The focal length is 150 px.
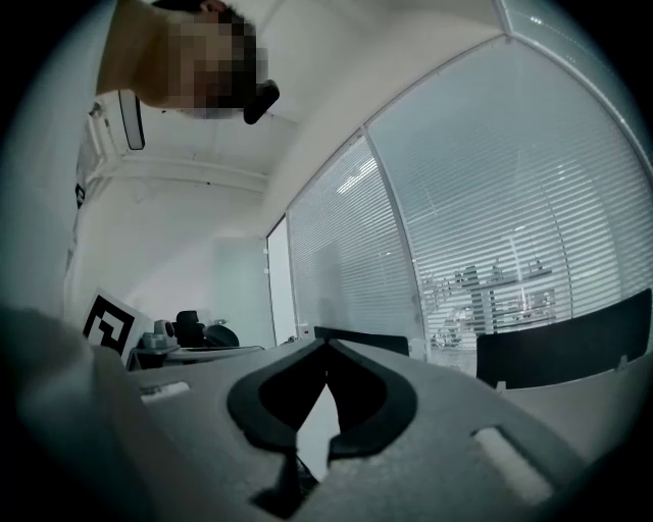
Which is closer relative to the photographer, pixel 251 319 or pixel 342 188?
pixel 342 188

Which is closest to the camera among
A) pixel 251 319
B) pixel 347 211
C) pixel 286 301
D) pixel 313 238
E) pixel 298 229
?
pixel 347 211

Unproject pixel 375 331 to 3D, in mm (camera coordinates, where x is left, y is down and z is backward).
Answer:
(-270, 405, -806)

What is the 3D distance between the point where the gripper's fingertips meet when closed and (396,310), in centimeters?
73.6

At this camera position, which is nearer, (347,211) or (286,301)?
(347,211)

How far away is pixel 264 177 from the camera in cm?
245.4

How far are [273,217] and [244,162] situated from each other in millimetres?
1199

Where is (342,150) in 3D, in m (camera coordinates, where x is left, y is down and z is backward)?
(-0.108, -0.850, -1.039)

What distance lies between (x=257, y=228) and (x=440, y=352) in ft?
9.120

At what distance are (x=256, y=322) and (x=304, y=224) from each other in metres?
1.711

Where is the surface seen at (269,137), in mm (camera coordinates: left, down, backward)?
(867, -1833, -1850)

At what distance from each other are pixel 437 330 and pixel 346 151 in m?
1.266

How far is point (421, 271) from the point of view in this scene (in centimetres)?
63.1

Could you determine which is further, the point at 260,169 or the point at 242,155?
the point at 260,169

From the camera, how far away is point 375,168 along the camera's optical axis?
82.5cm

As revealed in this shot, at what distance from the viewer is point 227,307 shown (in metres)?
1.992

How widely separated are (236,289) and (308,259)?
1493 millimetres

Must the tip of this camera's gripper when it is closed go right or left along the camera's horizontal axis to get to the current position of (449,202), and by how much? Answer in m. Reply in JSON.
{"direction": "right", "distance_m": 0.514}

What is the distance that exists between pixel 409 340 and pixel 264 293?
2186 millimetres

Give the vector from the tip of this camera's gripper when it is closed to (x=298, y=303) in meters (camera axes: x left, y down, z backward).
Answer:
(0.293, 0.381, -1.400)

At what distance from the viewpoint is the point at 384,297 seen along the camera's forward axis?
782 millimetres

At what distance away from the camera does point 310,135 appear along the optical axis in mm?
1422

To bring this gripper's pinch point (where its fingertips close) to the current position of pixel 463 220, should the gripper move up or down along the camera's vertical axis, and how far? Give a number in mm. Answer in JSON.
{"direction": "up", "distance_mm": 210}

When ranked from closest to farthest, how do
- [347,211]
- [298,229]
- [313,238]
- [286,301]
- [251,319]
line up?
[347,211]
[313,238]
[298,229]
[286,301]
[251,319]

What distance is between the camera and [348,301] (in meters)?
0.986

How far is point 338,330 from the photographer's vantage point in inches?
38.74

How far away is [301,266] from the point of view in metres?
1.479
